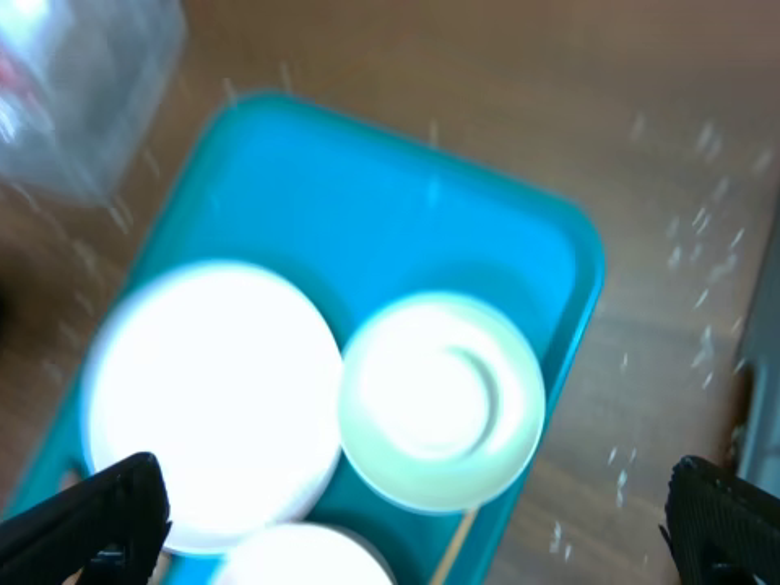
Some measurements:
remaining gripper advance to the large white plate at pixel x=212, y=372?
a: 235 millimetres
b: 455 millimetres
a

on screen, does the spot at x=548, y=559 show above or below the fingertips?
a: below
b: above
a

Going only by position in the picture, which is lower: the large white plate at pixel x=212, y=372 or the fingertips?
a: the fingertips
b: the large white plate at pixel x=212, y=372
a

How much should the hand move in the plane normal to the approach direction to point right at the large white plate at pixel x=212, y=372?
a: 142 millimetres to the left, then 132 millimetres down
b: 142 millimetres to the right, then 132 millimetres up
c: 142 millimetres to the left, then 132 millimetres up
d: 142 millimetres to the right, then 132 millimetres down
a

